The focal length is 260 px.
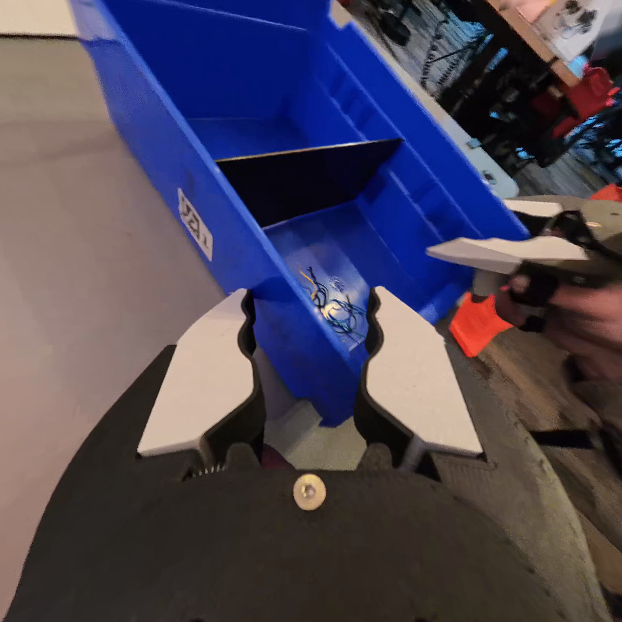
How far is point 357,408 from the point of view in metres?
0.08

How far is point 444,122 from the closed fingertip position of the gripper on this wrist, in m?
0.57

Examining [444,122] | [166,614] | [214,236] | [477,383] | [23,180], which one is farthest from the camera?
[444,122]

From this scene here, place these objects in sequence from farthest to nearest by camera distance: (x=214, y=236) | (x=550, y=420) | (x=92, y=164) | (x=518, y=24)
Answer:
(x=550, y=420)
(x=518, y=24)
(x=92, y=164)
(x=214, y=236)

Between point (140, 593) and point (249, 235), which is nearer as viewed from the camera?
point (140, 593)

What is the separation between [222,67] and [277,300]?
23.4cm

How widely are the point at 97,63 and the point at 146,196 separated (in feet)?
0.25

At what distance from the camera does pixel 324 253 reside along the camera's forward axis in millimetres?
248

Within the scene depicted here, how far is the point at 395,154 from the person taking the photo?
245 millimetres

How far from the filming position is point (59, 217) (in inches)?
6.74

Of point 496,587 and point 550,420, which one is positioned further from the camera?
point 550,420

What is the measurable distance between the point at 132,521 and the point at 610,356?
1.144ft

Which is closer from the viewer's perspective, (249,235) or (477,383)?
(477,383)

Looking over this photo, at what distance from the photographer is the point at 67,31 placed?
227 mm

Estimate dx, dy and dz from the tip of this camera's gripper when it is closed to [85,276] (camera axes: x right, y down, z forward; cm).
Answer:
(-14.2, -1.1, 2.1)

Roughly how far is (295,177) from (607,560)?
2.07m

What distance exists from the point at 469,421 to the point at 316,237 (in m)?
0.21

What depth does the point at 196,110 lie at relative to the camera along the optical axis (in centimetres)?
23.9

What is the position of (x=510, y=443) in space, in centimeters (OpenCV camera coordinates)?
(4.6, 3.1, 6.1)

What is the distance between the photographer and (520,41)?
109.7cm

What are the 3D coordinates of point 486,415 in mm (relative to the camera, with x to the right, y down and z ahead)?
(45, 27, 67)

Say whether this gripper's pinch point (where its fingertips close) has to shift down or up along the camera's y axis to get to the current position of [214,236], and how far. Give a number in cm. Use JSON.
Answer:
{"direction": "up", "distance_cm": 3.1}

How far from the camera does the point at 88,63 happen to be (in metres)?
0.23

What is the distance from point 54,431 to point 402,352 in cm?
17.3

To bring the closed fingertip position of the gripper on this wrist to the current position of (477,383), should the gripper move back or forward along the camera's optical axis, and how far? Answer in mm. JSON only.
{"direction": "back", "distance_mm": 68}

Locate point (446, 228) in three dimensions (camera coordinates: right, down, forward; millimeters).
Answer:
(126, -77, 241)

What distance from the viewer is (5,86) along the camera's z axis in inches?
7.48
